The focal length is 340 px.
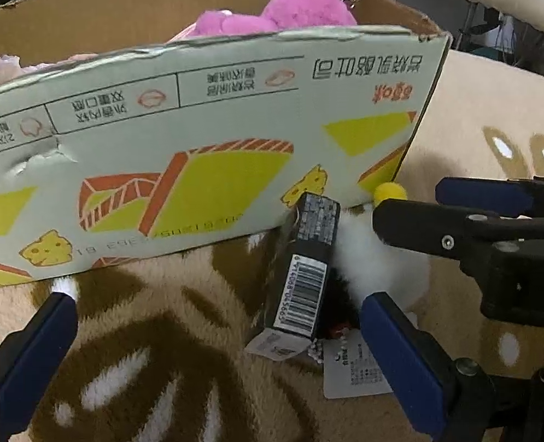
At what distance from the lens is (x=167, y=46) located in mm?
81

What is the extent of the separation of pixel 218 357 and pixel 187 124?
4.12 inches

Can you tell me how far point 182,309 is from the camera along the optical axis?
0.157m

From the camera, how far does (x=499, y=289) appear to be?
7.6cm

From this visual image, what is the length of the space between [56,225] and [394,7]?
7.62 inches

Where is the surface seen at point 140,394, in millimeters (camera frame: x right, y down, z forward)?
(-56, 81, 131)

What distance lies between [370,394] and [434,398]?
8.9cm

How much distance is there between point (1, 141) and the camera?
78mm

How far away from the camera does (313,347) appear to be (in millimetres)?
155

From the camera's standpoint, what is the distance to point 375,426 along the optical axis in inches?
5.31

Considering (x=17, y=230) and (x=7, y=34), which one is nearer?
(x=17, y=230)

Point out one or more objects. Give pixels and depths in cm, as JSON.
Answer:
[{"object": "toy", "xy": [366, 262], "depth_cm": 13.8}]

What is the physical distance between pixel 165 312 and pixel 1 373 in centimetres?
10.1

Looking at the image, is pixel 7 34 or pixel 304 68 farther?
pixel 7 34

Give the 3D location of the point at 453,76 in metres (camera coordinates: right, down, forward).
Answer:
(0.230, -0.169, 0.343)

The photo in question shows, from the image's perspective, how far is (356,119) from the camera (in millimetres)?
138

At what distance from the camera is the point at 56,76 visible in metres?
0.071

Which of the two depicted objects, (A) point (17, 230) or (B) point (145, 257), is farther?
(B) point (145, 257)
